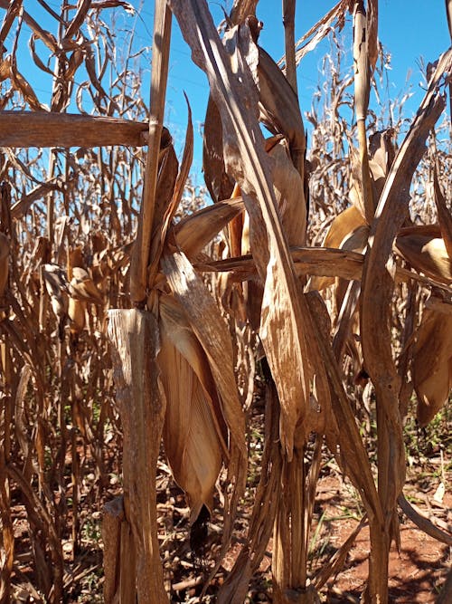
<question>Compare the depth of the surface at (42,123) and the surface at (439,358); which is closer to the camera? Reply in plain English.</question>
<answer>That's the surface at (42,123).</answer>
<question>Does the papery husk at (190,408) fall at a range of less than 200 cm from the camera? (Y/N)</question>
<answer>Y.</answer>
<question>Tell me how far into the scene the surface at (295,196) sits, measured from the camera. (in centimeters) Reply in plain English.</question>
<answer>Its depth is about 92.9 cm.</answer>
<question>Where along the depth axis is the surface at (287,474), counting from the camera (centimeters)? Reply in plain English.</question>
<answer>I'd say 90.9 cm.</answer>
